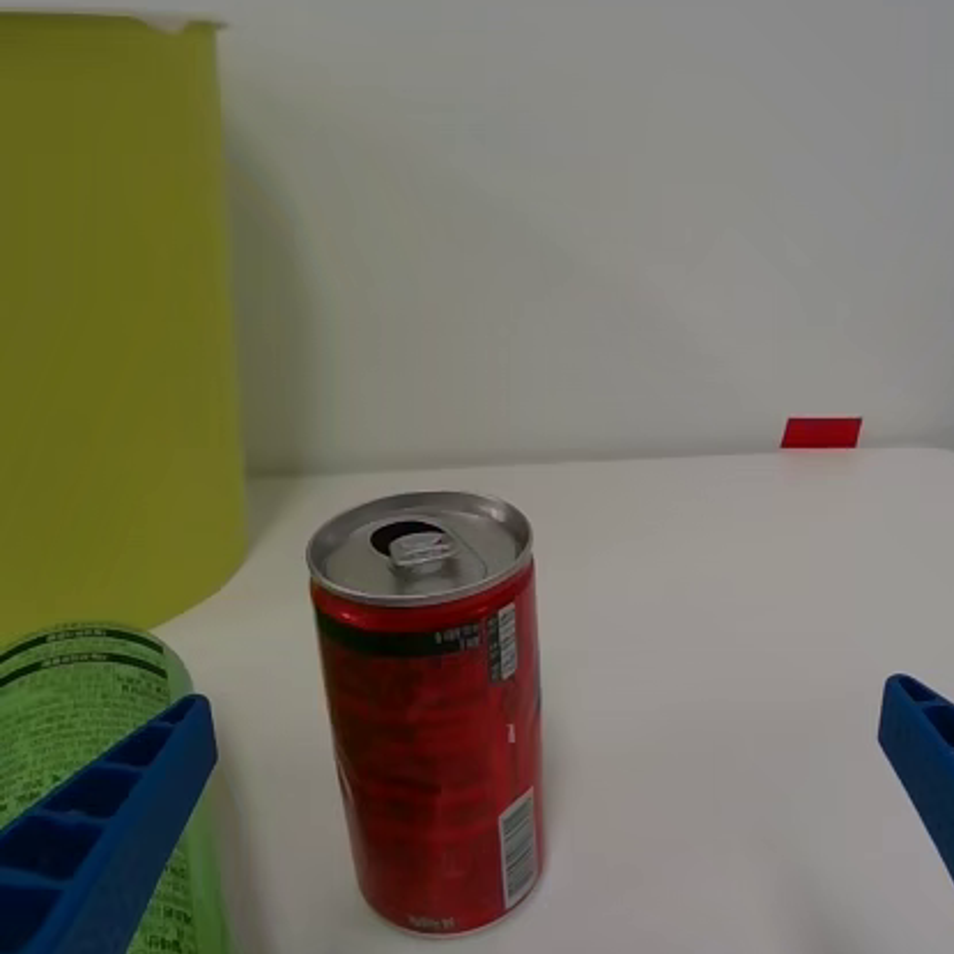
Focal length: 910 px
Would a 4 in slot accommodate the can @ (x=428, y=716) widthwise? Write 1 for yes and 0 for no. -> 1
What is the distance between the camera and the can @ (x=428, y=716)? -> ~19.9 cm
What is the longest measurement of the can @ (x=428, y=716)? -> ~11.3 cm
